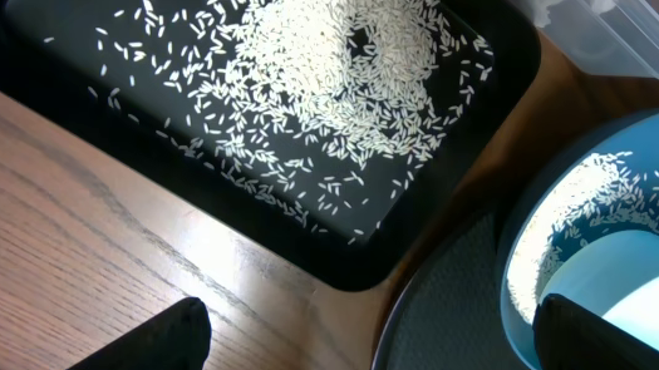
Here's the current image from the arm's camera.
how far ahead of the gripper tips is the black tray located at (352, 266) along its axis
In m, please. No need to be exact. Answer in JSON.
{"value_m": 0.15}
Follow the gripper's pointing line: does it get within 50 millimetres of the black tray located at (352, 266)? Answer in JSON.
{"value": false}
